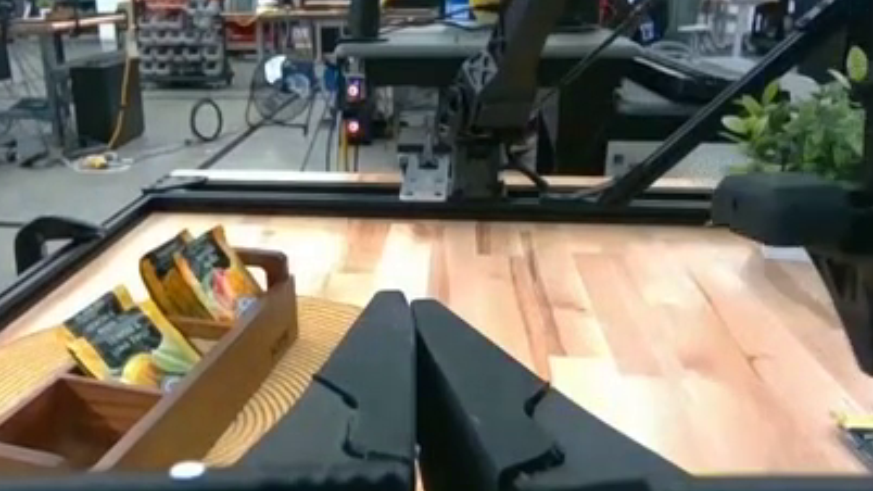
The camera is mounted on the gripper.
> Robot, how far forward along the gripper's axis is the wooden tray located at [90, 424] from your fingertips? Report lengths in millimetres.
224 mm along the approach axis.
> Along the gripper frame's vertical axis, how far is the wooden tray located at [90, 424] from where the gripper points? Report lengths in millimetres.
Go 190 mm down.
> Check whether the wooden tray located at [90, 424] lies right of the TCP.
no
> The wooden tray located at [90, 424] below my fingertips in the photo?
Yes.
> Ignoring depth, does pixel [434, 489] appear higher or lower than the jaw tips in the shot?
In the shot, pixel [434, 489] appears lower than the jaw tips.
